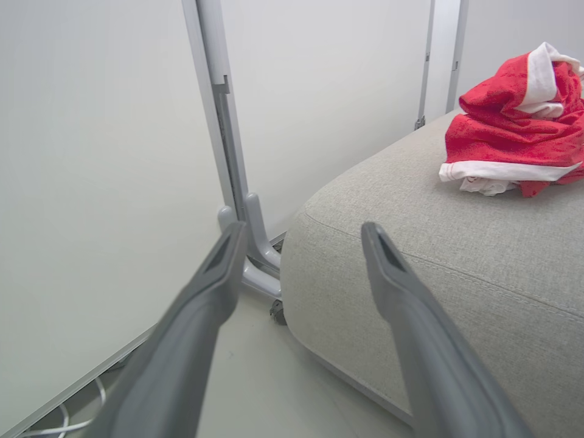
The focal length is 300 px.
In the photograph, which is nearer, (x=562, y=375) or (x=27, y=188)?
(x=562, y=375)

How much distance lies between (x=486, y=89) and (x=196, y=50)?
0.47 meters

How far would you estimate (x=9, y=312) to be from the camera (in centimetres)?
42.6

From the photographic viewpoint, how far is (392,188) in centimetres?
40.5

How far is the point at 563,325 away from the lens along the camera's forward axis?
8.93 inches

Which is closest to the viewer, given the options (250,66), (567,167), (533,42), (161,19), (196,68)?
(567,167)

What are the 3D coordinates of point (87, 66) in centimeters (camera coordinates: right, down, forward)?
(-28.3, -21.3, 41.4)

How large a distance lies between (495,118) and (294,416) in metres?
0.54

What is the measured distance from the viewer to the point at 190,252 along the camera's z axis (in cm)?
63.4

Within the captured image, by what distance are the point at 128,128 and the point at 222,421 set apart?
1.670 ft

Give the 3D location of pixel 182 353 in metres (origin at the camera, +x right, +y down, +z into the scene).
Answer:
(-0.023, 0.028, 0.065)

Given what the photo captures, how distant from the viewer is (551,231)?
0.910ft

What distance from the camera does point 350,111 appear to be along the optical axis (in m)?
0.94

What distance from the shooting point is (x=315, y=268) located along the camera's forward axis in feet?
1.30

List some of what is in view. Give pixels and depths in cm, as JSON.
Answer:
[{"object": "seat", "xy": [532, 255], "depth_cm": 26.4}, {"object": "clothing", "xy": [524, 127], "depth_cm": 30.6}]

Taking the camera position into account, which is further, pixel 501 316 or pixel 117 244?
pixel 117 244

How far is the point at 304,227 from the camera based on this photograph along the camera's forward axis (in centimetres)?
42.2

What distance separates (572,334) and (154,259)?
1.973 ft
